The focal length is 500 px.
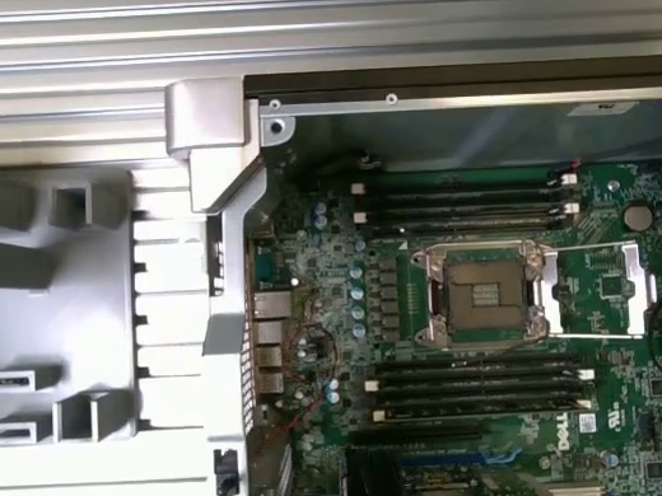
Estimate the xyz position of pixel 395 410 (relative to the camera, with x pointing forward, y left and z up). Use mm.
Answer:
(341, -44, -113)

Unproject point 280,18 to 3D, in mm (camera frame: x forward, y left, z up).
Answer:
(400, 39, 179)

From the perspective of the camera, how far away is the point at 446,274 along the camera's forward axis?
14.20 inches

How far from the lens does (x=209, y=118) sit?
0.22 meters

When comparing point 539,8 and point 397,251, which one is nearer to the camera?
point 397,251

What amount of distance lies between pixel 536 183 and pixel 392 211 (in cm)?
10.6

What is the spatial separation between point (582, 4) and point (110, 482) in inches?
20.29

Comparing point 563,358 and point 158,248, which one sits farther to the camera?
point 158,248

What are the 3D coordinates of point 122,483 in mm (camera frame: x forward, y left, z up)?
(360, 155, -176)

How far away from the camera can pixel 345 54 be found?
15.63 inches

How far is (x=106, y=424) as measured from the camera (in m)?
0.33

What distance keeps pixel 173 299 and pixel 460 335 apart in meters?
0.21

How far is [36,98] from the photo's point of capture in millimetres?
392

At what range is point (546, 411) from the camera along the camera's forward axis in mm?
330

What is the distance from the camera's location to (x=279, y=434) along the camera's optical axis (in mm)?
333

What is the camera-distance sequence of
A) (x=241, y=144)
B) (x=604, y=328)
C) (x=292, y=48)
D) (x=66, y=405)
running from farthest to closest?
(x=292, y=48), (x=604, y=328), (x=66, y=405), (x=241, y=144)

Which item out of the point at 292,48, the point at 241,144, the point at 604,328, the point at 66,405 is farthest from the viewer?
the point at 292,48

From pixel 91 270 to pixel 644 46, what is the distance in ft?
1.50

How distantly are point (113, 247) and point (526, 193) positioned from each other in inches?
12.09

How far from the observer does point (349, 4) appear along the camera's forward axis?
1.316 ft

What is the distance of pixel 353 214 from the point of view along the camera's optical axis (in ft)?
1.17

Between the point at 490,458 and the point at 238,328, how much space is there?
0.734 feet

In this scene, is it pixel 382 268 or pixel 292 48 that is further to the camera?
pixel 292 48
